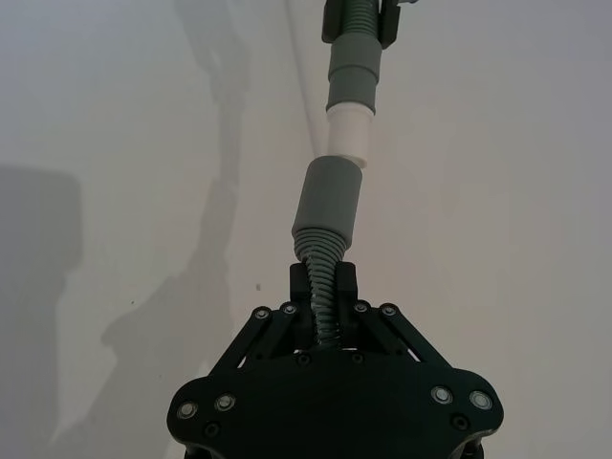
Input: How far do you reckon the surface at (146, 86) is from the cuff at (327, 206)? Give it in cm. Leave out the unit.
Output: 14.5
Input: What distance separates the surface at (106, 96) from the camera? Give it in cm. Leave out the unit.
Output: 20.8
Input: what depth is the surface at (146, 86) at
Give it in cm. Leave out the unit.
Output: 23.2
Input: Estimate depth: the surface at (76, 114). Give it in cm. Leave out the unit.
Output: 19.1
